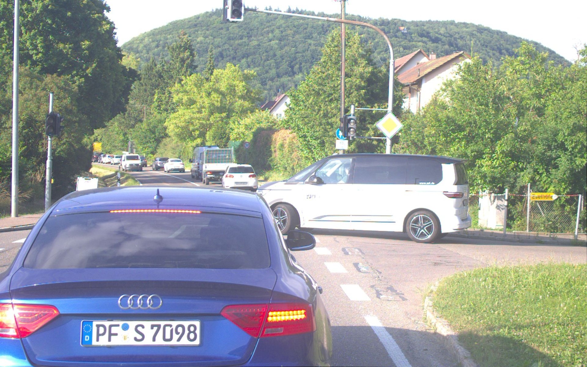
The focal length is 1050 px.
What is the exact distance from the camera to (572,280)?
13919mm

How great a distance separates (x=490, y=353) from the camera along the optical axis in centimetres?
824

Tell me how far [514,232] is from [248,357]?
21511mm

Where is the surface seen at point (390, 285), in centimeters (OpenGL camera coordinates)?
(128, -136, -1355)

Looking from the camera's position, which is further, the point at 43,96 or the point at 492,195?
the point at 43,96

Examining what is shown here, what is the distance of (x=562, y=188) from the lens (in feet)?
89.0

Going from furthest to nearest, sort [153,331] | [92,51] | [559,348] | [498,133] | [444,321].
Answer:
[92,51], [498,133], [444,321], [559,348], [153,331]

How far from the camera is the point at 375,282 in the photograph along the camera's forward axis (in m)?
13.9

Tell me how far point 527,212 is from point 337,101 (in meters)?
26.6

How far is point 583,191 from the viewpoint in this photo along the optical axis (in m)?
27.5

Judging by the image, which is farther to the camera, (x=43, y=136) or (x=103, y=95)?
(x=103, y=95)

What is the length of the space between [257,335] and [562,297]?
8051 mm

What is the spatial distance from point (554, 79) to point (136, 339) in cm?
2594

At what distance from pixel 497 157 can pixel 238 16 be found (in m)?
8.64

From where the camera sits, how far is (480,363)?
803 cm

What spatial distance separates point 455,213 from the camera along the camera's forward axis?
72.8 feet

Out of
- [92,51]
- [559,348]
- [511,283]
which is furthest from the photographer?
[92,51]

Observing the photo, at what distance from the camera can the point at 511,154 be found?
27.8 m

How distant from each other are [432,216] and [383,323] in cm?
1228

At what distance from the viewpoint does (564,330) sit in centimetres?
931

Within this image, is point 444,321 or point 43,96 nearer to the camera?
point 444,321

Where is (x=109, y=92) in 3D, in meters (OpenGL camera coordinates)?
(-12.38, 5.90, -71.31)

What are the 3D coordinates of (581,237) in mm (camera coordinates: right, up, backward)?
(7451, -1475, -26919)
